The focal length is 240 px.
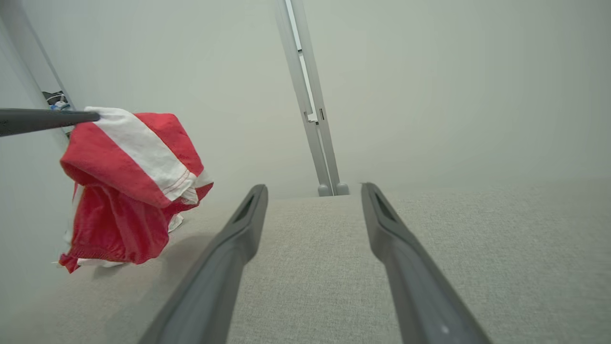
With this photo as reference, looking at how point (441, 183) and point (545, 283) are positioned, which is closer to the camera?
point (545, 283)

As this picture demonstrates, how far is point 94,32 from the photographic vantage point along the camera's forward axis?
839 millimetres

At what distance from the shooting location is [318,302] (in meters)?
0.264

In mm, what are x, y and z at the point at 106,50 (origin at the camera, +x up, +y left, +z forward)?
(456, 751, 856)

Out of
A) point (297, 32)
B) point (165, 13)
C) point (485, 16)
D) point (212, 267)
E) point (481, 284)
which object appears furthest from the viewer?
point (165, 13)

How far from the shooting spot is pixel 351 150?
77.0 centimetres

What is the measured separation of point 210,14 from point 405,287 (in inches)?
34.69

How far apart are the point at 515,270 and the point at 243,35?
808 millimetres

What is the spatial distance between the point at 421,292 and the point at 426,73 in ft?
2.266

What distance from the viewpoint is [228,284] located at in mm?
69

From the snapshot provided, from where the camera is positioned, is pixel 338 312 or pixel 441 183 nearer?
pixel 338 312

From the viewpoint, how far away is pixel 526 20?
0.516m

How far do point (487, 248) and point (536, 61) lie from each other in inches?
22.01

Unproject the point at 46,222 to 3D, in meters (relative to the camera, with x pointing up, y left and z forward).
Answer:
(-0.171, 0.860, 0.738)

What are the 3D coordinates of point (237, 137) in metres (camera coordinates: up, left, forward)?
(0.124, 0.248, 0.863)

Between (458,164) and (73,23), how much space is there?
145.7 centimetres

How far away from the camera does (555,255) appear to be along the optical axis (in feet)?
0.794

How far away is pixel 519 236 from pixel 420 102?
1.528ft

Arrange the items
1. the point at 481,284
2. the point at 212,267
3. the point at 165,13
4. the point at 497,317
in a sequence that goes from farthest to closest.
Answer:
the point at 165,13 > the point at 481,284 > the point at 497,317 > the point at 212,267

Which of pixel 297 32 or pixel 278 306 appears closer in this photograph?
pixel 278 306

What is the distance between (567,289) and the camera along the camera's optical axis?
20.8 centimetres

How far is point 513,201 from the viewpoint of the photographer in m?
0.343

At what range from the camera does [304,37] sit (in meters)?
0.669
